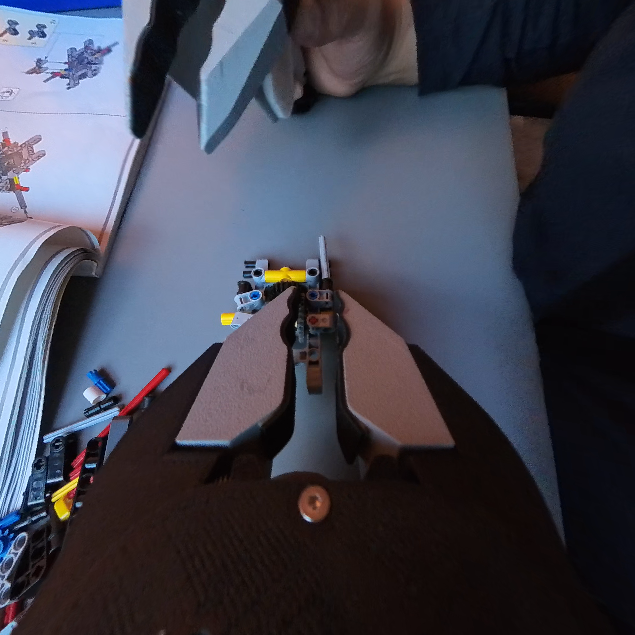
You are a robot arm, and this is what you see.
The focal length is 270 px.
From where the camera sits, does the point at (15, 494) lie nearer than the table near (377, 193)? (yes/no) yes
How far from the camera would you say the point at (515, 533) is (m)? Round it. roughly 0.05 m
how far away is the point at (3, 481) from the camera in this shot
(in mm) roughly 133 mm
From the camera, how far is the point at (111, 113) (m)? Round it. roughly 0.22 m
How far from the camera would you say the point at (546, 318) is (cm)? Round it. roughly 17 cm
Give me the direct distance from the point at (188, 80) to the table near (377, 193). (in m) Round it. roughly 0.13 m
